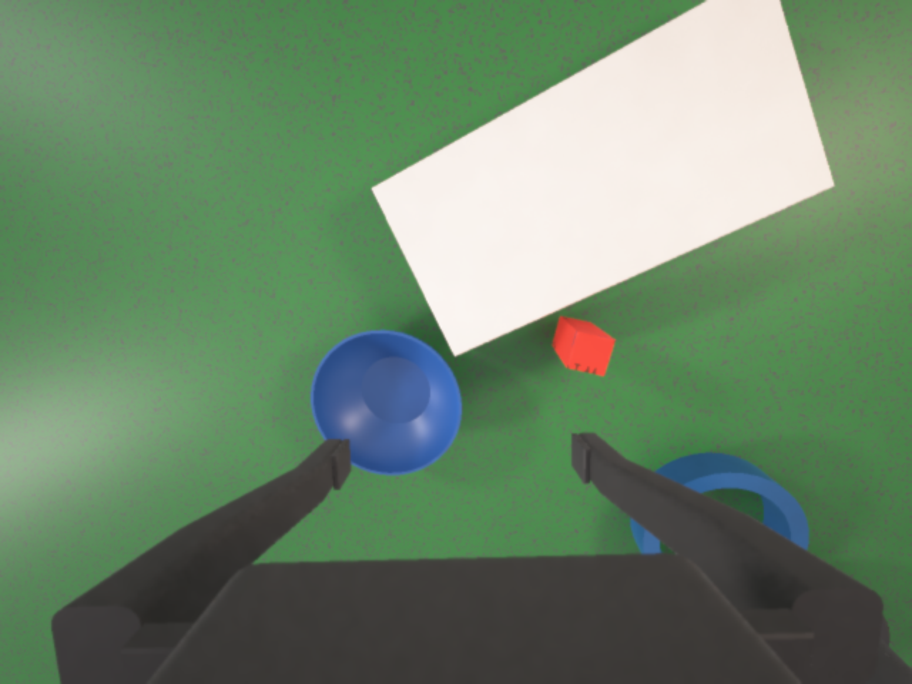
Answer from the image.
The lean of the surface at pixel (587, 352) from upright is 90 degrees.
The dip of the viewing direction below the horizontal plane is 76 degrees.
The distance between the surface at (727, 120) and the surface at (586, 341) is 12.1 centimeters.
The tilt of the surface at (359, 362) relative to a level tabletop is 38 degrees.
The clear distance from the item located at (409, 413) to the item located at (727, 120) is 0.7 centimeters.
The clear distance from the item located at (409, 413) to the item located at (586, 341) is 6.0 centimeters.
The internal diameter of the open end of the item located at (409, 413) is 9.0 centimeters.
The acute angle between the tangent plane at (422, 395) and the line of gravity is 89 degrees.
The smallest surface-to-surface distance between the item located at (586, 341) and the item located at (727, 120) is 1.0 centimeters.
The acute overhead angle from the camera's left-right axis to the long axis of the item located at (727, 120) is 26 degrees.
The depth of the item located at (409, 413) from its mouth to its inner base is 2.6 centimeters.
